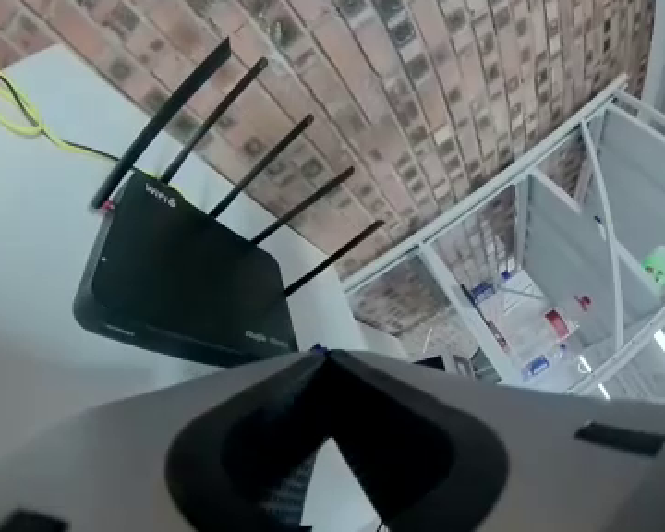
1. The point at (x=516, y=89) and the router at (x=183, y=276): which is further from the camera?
point at (x=516, y=89)
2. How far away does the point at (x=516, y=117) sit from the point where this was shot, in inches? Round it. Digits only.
26
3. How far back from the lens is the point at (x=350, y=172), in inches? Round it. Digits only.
16
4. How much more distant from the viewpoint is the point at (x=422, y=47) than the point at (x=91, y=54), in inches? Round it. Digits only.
6
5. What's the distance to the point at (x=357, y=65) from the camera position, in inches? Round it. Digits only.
17
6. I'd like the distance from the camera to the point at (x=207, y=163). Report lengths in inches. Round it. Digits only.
20
